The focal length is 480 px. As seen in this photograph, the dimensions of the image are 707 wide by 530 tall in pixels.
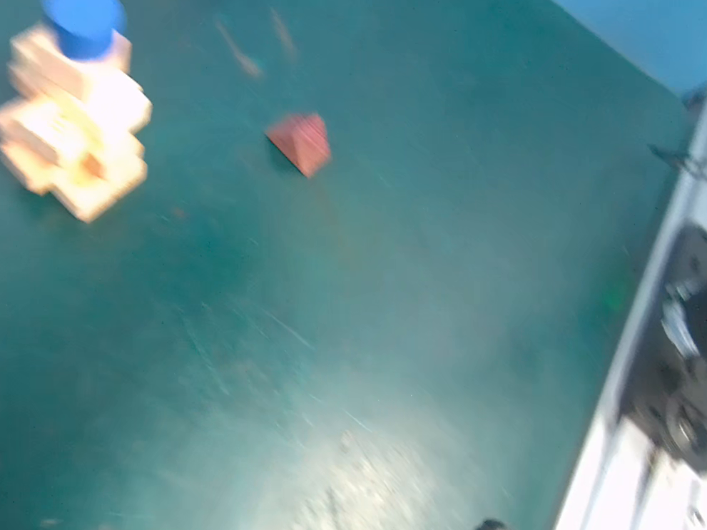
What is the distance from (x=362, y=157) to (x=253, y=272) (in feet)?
0.419

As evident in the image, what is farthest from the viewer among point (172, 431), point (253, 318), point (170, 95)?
point (170, 95)

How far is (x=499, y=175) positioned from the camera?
1.403ft

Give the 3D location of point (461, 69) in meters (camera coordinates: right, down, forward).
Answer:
(0.086, -0.158, 0.461)

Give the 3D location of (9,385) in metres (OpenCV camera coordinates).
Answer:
(-0.167, 0.056, 0.200)

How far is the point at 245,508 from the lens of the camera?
23.8 centimetres

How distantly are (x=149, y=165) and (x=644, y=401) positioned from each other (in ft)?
1.185

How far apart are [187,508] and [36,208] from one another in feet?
0.569

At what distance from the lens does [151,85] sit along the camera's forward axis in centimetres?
30.4

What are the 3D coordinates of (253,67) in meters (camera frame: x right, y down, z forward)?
(-0.076, -0.136, 0.352)

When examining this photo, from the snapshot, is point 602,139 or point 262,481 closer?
point 262,481

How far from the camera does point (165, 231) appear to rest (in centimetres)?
27.1

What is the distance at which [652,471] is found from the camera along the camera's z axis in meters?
0.377

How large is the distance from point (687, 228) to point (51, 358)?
51.0 cm

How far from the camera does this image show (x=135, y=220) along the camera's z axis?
26.3 cm

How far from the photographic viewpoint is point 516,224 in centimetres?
41.4

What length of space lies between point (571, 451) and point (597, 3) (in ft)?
1.490

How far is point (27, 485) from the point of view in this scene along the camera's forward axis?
0.626 feet

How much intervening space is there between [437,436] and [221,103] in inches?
9.65

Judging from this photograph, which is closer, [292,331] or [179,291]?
[179,291]

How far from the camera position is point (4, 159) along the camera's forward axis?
9.34 inches

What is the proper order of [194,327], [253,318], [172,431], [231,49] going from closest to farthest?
[172,431]
[194,327]
[253,318]
[231,49]

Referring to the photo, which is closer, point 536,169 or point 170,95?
point 170,95
